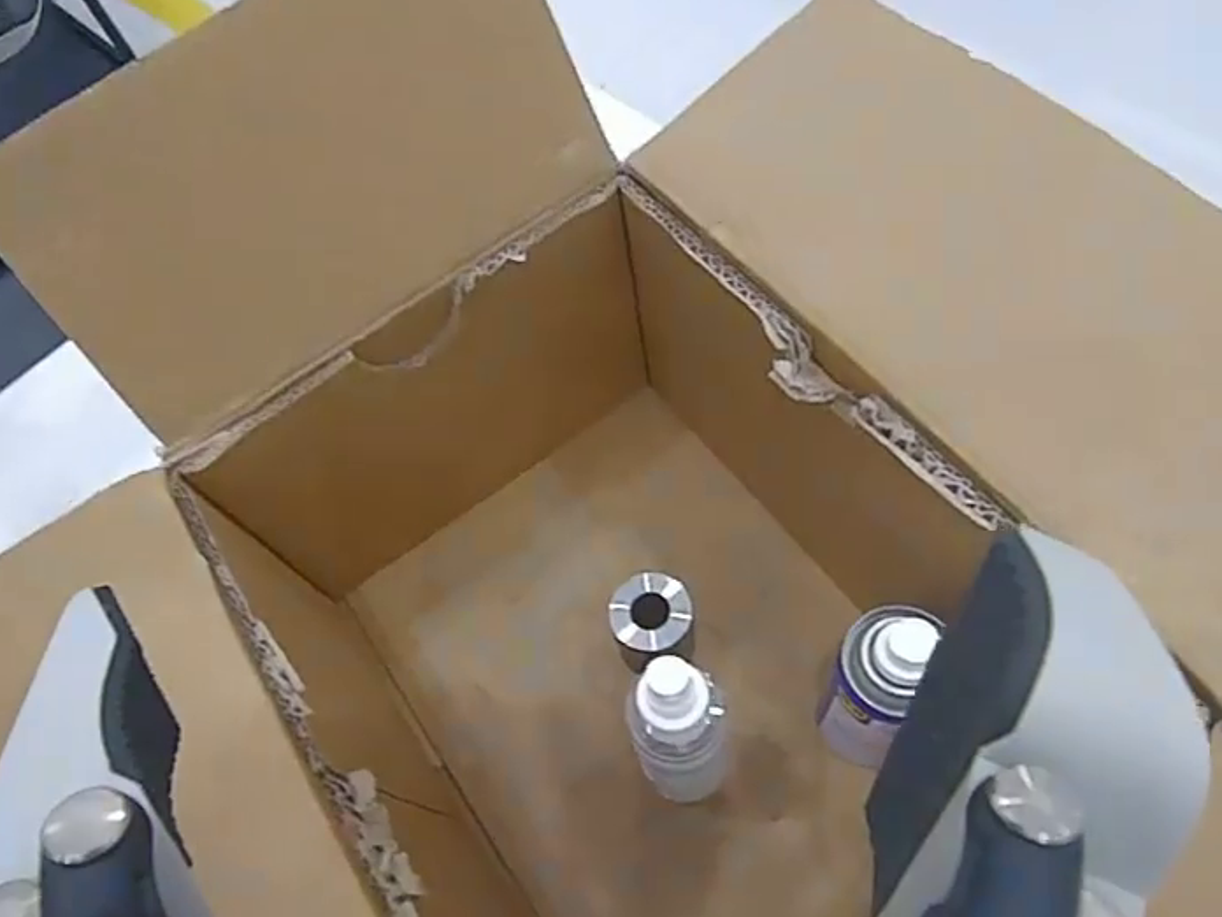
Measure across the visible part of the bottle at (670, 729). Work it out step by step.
Physical span: about 3.6 cm
Opposite edges: (629, 729), (727, 729)
Span in the image = 727 - 629 = 98 px
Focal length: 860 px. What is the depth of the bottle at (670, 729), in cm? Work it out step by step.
Distance = focal length * physical span / span in the image = 860 * 3.6 / 98 = 31.6 cm
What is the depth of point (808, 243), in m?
0.327
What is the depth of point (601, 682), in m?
0.427
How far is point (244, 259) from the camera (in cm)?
32.7
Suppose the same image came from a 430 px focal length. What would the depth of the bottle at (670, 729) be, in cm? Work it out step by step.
Distance = focal length * physical span / span in the image = 430 * 3.6 / 98 = 15.8 cm
